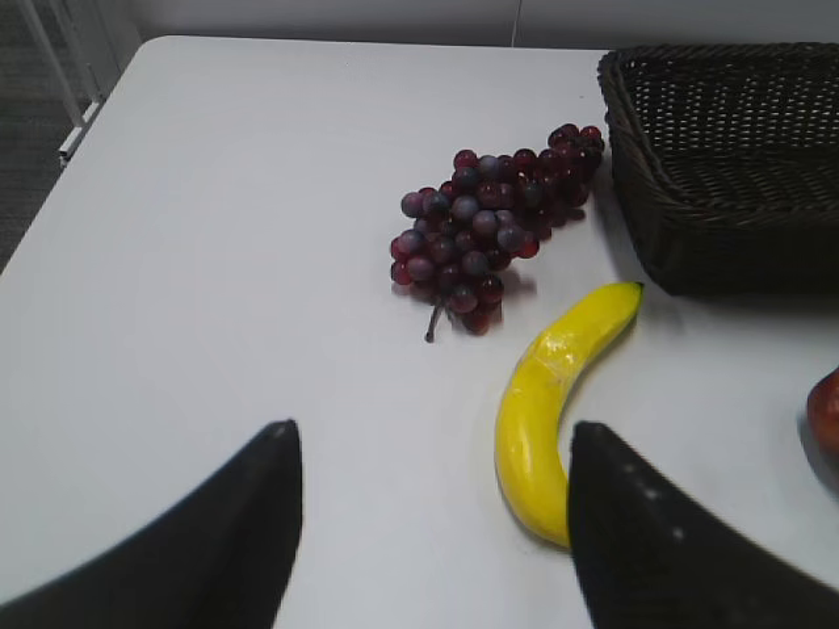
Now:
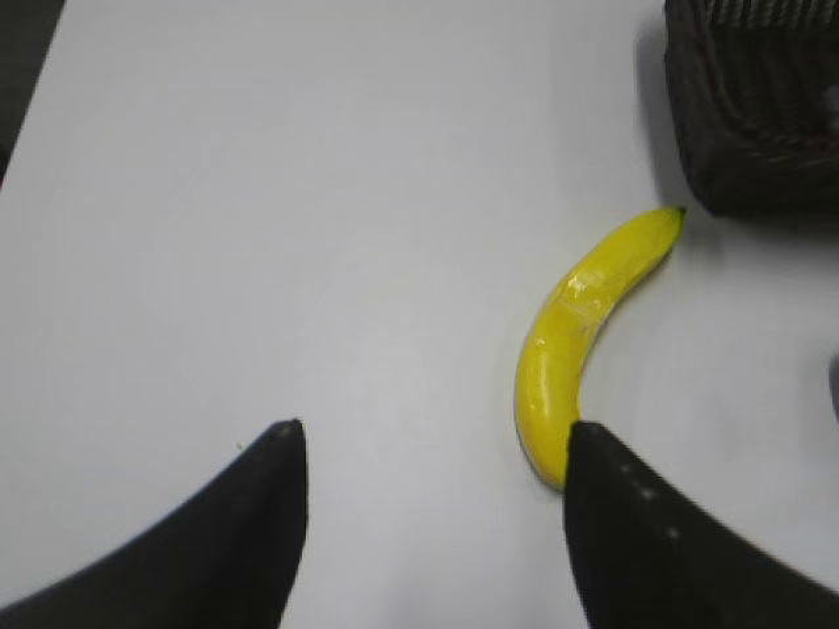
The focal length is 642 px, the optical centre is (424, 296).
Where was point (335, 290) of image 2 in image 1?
[318, 358]
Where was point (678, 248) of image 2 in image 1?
[640, 321]
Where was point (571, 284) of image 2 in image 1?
[544, 343]
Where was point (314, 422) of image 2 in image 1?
hidden
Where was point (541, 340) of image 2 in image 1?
[518, 389]
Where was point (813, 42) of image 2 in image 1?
[737, 161]
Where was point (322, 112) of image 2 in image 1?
[310, 213]
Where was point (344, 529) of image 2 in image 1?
[320, 588]
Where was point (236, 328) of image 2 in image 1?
[218, 393]
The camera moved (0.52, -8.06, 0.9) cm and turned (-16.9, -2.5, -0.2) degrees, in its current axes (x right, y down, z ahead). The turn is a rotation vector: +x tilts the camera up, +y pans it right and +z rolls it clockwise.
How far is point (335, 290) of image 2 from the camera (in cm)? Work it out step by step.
In image 1: (318, 358)
Lens distortion: small
Corrected for the turn = (318, 358) rotated by (16.9, 2.5, 0.2) degrees = (346, 167)
Shift in y = 167 − 290 = -123 px
Pixels from centre = 167 − 296 = -129 px
Depth = (focal length × move down − pixels from centre × move ahead) ÷ shift = (642 × (-8.06) − (-129) × 0.9) ÷ (-123) = (-5174.52 − (-116.1)) ÷ (-123) = -5058.42 ÷ (-123) = 41.1 cm
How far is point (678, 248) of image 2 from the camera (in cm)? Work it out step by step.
In image 1: (640, 321)
Lens distortion: small
Corrected for the turn = (640, 321) rotated by (16.9, 2.5, 0.2) degrees = (680, 128)
Shift in y = 128 − 248 = -120 px
Pixels from centre = 128 − 296 = -168 px
Depth = (focal length × move down − pixels from centre × move ahead) ÷ shift = (642 × (-8.06) − (-168) × 0.9) ÷ (-120) = (-5174.52 − (-151.2)) ÷ (-120) = -5023.32 ÷ (-120) = 41.9 cm
